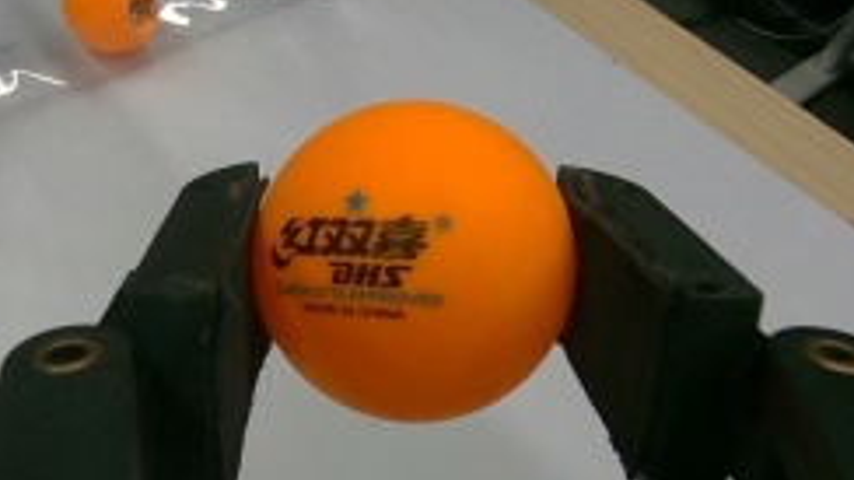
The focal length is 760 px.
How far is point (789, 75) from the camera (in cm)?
147.5
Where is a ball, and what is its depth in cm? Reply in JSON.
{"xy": [113, 8], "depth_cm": 31.3}
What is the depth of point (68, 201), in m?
0.285
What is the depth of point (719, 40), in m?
1.550
